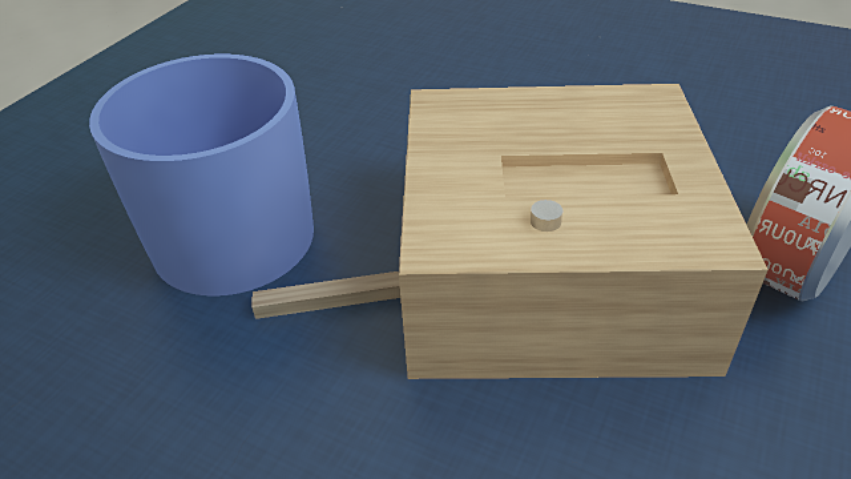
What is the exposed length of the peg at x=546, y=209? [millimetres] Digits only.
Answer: 6
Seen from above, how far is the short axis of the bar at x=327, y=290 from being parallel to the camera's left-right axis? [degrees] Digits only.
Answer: 82
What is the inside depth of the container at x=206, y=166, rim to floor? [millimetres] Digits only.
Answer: 78
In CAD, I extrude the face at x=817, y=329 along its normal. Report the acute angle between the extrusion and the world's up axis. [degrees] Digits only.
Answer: 0
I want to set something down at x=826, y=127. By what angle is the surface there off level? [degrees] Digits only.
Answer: 8
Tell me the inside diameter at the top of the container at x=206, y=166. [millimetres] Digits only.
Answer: 85
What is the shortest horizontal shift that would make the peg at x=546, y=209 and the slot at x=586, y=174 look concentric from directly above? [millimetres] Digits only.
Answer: 37
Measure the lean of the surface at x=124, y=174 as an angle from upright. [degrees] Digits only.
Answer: 1
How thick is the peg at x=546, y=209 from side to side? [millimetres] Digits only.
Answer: 13
